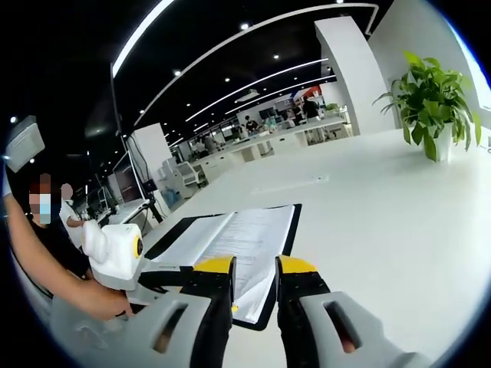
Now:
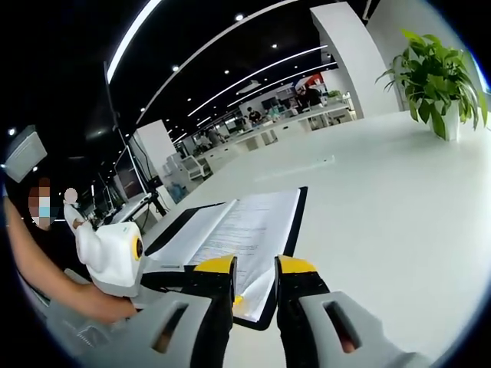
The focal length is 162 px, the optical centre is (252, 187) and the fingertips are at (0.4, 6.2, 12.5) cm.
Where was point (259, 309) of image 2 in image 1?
[257, 312]
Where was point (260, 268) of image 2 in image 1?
[258, 276]
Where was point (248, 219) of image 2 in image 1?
[246, 232]
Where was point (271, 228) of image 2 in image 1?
[268, 242]
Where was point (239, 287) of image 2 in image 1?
[238, 291]
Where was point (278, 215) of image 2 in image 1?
[273, 230]
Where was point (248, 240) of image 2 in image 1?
[246, 251]
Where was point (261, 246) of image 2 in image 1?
[258, 258]
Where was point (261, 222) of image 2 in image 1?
[258, 236]
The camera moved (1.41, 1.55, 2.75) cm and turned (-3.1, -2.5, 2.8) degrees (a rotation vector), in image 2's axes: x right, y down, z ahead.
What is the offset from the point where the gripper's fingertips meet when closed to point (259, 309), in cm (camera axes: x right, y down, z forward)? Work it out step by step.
Match in image 1: (257, 312)
Lens distortion: too large to triangulate
Depth by eye ≈ 14.8 cm
Right of the camera ≈ 0.8 cm
Down from the camera ≈ 14.1 cm
Offset = (right, down, depth) - fingertips = (0.8, 14.1, 14.8) - (0.4, 6.2, 12.5) = (0.4, 7.9, 2.3) cm
Would the fingertips close on that exact spot? no
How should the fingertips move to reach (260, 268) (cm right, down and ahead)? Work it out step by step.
Match in image 1: (258, 276)
Lens distortion: too large to triangulate
Depth by eye ≈ 20.4 cm
Right of the camera ≈ 1.2 cm
Down from the camera ≈ 11.2 cm
Offset = (right, down, depth) - fingertips = (1.2, 11.2, 20.4) - (0.4, 6.2, 12.5) = (0.8, 5.0, 7.9) cm
Would the fingertips close on that exact spot? no
